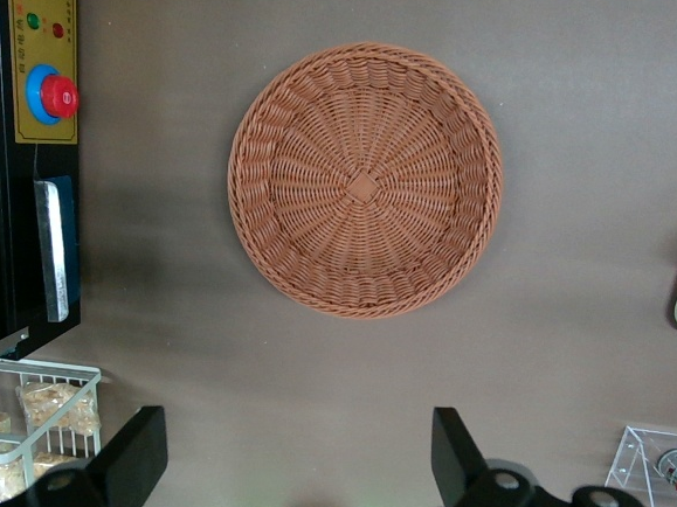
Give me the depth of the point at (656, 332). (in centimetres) 56
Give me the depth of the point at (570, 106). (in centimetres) 50
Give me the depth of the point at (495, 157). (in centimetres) 47
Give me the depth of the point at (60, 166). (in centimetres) 50
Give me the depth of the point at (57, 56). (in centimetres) 48
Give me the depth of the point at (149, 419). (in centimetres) 13
